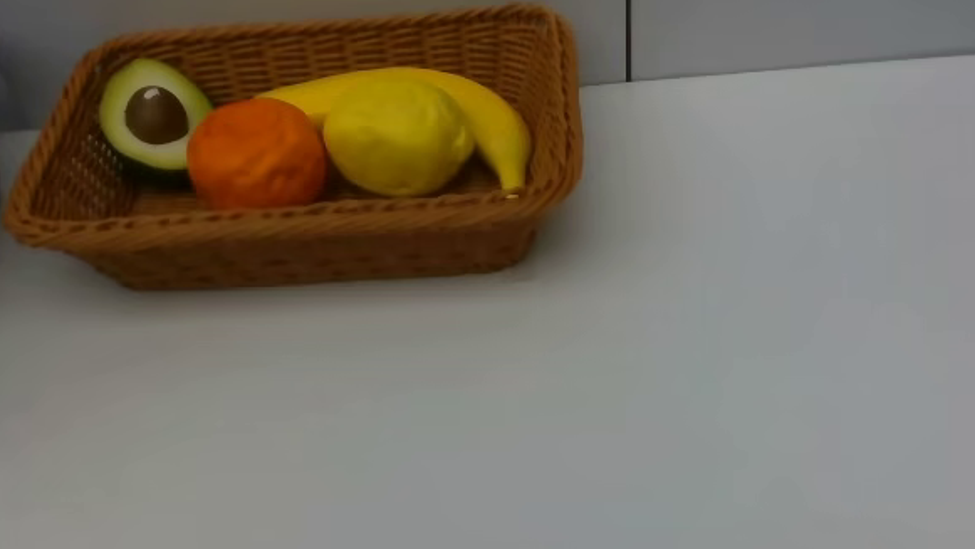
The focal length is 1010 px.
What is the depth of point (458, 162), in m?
0.557
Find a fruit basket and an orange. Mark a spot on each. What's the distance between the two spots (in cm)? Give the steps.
Fruit basket: at (76, 200), depth ≈ 56.3 cm
Orange: at (255, 153), depth ≈ 53.8 cm
Offset in the image plane ≈ 10.7 cm
Depth offset = 56.3 − 53.8 = 2.5 cm
Straight-line distance = √(offset in the image plane² + depth offset²) = √(10.7² + 2.5²) = 11.0 cm
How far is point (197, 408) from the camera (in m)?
0.508
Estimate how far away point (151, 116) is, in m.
0.574
